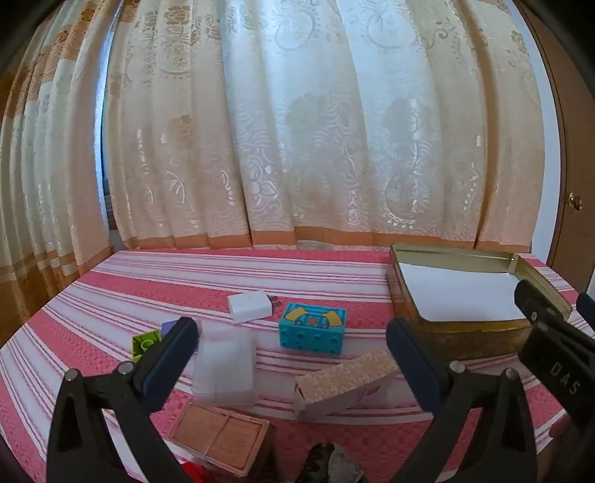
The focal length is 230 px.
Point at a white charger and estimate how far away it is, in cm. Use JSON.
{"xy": [250, 305], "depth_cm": 25.5}
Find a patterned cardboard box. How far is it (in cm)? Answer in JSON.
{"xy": [344, 385], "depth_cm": 13.3}
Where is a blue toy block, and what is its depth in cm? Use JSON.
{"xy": [313, 329], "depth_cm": 20.2}
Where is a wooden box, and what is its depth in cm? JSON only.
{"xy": [219, 438], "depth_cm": 10.6}
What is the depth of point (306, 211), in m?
0.45
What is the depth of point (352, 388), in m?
0.13
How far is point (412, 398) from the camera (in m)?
0.15
